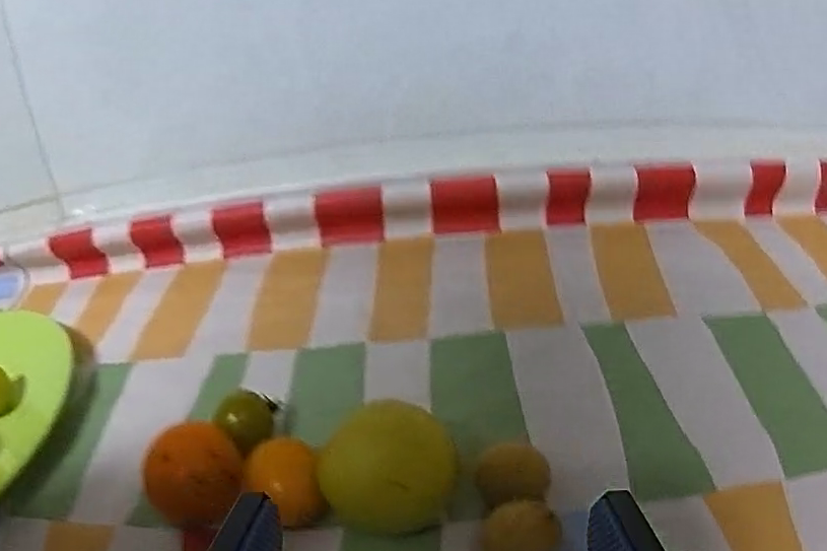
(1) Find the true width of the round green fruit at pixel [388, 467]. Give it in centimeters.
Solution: 4.8 cm
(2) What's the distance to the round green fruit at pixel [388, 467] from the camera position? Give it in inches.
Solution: 8.1 in
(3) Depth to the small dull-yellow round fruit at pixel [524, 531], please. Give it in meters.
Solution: 0.201 m
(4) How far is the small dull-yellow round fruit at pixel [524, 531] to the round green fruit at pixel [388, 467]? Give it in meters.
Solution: 0.051 m
